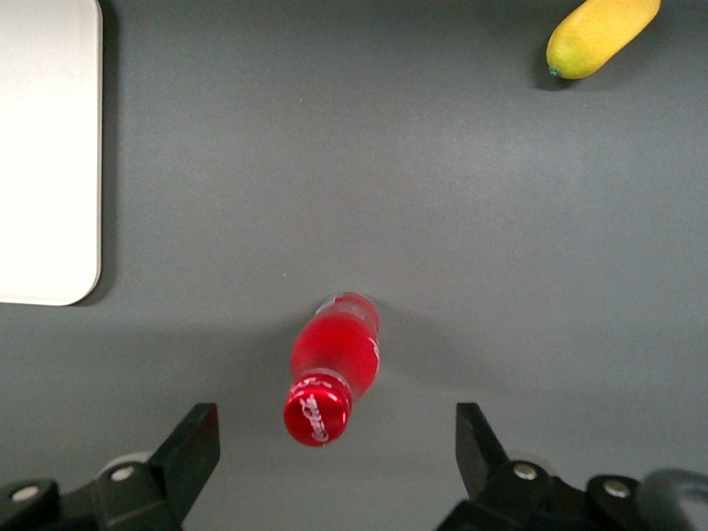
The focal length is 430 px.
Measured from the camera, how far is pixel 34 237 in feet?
1.168

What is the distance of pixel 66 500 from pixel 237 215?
0.276m

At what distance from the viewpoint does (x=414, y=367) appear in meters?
0.361

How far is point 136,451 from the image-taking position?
1.215ft

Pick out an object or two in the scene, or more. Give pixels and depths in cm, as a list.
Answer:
- coke bottle [333, 371]: 18.8 cm
- tray [44, 155]: 35.1 cm

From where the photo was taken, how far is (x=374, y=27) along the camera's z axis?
0.341m

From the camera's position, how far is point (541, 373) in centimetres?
36.0

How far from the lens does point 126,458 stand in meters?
0.371

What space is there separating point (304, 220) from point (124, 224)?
15.2cm

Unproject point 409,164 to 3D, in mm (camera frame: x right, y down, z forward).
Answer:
(41, -83, 349)

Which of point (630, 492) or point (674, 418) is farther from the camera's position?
point (674, 418)

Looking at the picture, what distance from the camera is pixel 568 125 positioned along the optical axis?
345mm

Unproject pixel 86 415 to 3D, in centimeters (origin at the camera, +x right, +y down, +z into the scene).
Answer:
(-23.8, 13.1, 36.8)

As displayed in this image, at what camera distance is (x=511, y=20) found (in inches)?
13.38

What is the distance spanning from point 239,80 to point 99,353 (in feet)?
0.855

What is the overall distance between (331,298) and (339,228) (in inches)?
2.28

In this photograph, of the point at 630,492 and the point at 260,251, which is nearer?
the point at 630,492

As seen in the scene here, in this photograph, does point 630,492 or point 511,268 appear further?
point 511,268
